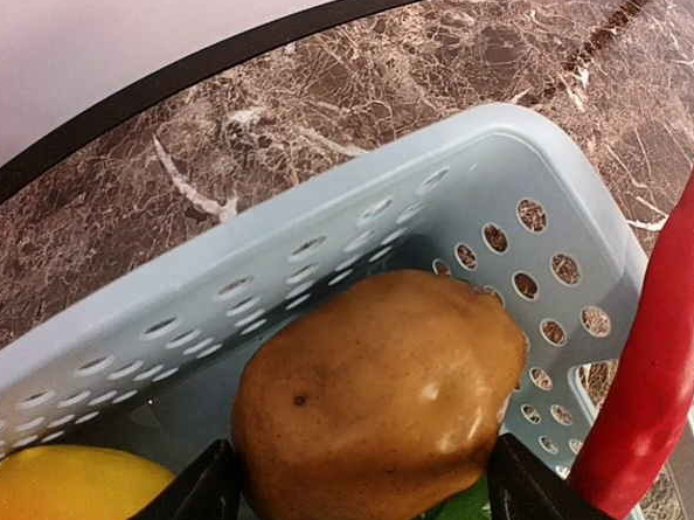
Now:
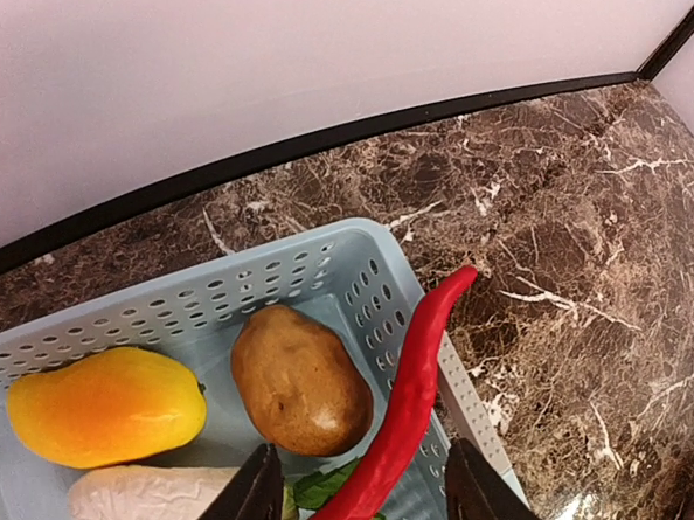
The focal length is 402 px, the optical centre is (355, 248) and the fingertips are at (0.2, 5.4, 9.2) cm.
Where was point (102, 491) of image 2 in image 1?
out of view
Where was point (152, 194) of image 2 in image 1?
[76, 129]
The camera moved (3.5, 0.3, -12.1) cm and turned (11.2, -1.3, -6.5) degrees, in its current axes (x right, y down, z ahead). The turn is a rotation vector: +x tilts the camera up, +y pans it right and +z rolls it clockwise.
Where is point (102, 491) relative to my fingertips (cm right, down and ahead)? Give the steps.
Match in image 1: out of view, so can't triangulate
Estimated depth ≈ 14.5 cm
Right of the camera ≈ -12.5 cm
Down from the camera ≈ 12.0 cm
Offset = (right, down, depth) - fingertips = (-12.5, 12.0, 14.5) - (0.2, 5.4, 9.2) = (-12.7, 6.6, 5.3) cm
Between the fingers? no
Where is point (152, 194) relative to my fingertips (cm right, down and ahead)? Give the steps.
Match in image 1: (76, 129)
Lens distortion: too large to triangulate
Estimated depth ≈ 28.2 cm
Right of the camera ≈ -15.7 cm
Down from the camera ≈ -4.2 cm
Offset = (right, down, depth) - fingertips = (-15.7, -4.2, 28.2) - (0.2, 5.4, 9.2) = (-15.9, -9.6, 19.0) cm
Between the fingers? no
